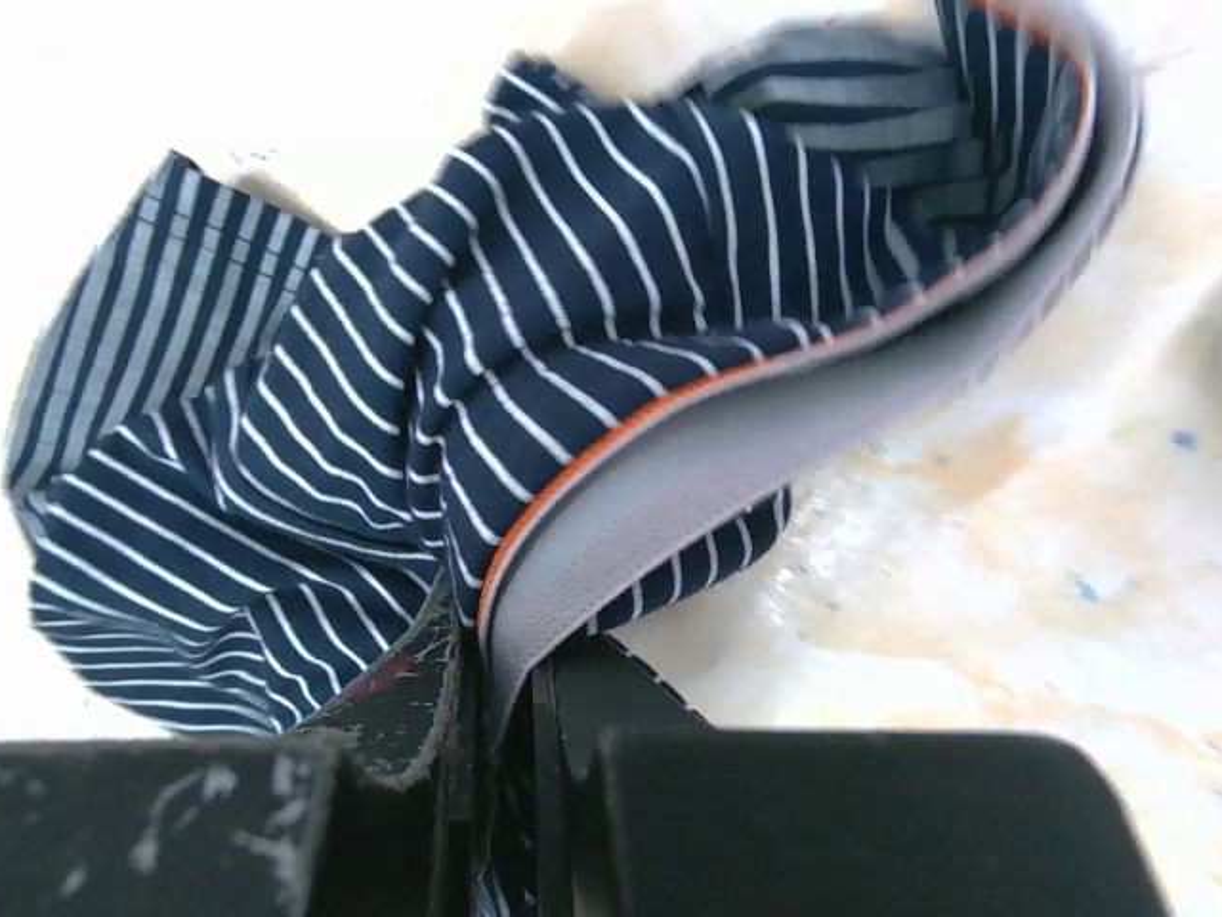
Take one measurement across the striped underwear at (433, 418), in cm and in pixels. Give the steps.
Actual size ~ 23.1 cm
Edge pixels: (26, 533), (1102, 231)
Size in the image = sqrt((1102 - 26)**2 + (533 - 231)**2) = 1118 px
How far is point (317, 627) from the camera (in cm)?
17.3
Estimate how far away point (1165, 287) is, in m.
0.157
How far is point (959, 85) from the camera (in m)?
0.152
